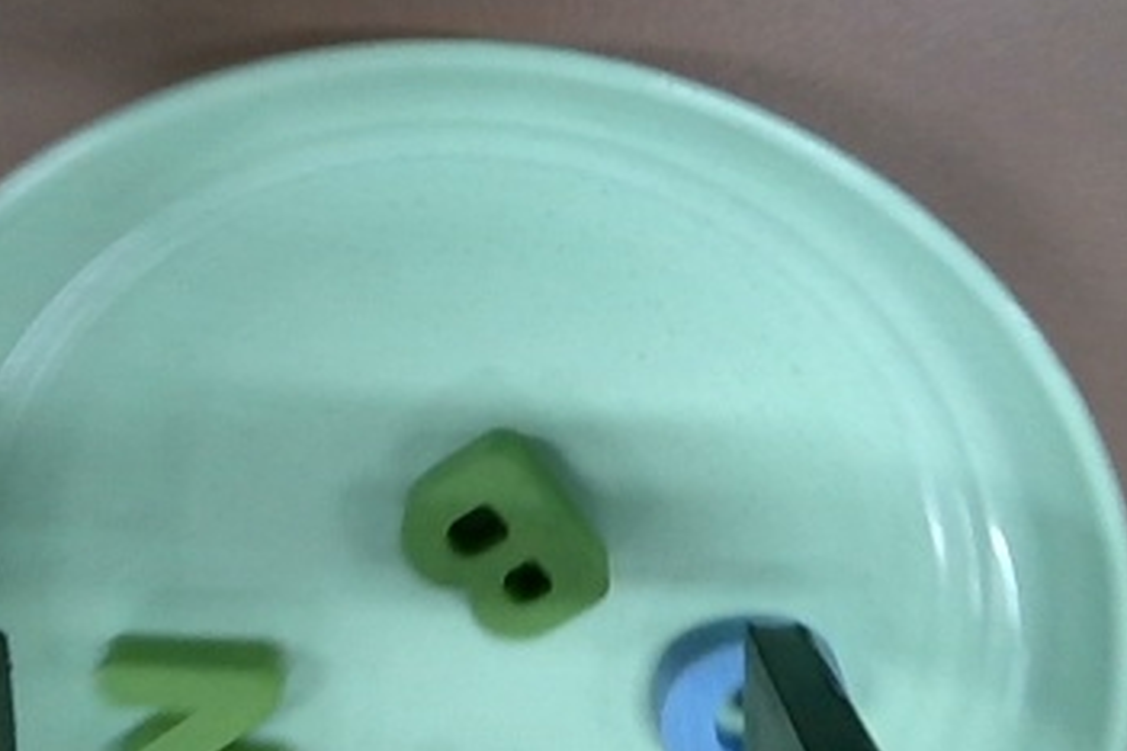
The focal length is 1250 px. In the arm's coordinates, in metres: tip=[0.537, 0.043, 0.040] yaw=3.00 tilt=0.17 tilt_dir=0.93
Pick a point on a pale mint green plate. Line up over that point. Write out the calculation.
Pale mint green plate: at (393, 133)
Where the gripper would land: (404, 532)
Gap right in the picture ≈ -0.001 m
Gap up in the picture ≈ 0.063 m
Picture right, in the arm's axes = (cos(yaw), sin(yaw)) = (cos(3.00), sin(3.00)) = (-0.990, 0.141)
Picture up, in the arm's axes = (-sin(yaw), cos(yaw)) = (-0.141, -0.990)
Move = gap right × picture right + gap up × picture up = -0.001 × (-0.990, 0.141) + 0.063 × (-0.141, -0.990) = (-0.008, -0.063) m
Goal = tip + move = (0.537, 0.043) + (-0.008, -0.063) = (0.529, -0.020) m
Length of the move = √((-0.008)² + (-0.063)²) = 0.064 m
Lined up before the move (within 0.02 m)? 0.064 ≥ 0.02, so no
